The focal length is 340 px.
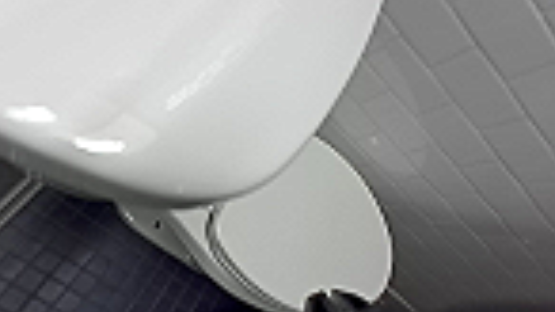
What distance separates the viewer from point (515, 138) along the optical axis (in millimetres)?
584

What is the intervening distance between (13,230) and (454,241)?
1087mm

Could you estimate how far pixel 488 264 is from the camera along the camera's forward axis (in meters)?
0.878

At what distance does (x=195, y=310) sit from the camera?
963 mm

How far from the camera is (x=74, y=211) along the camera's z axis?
0.862 metres

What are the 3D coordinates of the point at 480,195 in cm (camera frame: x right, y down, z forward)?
(42.4, 8.4, 71.4)

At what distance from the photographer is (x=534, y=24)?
0.454 m

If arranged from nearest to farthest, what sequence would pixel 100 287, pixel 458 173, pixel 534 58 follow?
pixel 534 58 < pixel 458 173 < pixel 100 287

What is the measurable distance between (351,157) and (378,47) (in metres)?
0.298

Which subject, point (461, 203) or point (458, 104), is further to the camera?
point (461, 203)

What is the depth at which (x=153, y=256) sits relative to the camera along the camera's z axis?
3.086ft

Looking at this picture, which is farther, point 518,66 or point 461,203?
point 461,203

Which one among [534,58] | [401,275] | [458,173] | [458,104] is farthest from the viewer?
[401,275]

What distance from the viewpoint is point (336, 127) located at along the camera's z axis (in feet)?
2.484

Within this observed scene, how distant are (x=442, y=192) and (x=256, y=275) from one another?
1.503 feet

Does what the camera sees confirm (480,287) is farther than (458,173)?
Yes

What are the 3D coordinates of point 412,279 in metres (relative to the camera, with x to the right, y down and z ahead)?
(0.453, 0.416, 1.132)

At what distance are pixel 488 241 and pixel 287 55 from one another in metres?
0.810

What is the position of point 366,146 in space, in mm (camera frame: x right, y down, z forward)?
(197, -20, 761)

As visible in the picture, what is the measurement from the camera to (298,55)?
241 mm

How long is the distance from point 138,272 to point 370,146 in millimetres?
693

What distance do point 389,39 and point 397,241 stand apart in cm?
64.4

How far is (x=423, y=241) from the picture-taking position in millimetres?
937
